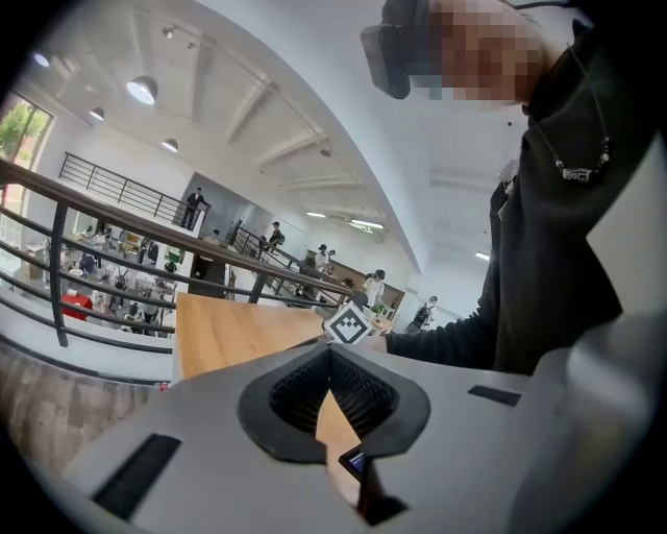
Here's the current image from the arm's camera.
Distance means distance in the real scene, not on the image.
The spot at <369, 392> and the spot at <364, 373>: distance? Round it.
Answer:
about 1 cm
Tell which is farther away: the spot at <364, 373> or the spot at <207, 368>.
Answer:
the spot at <207, 368>
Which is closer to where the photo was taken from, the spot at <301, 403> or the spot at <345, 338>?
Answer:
the spot at <301, 403>
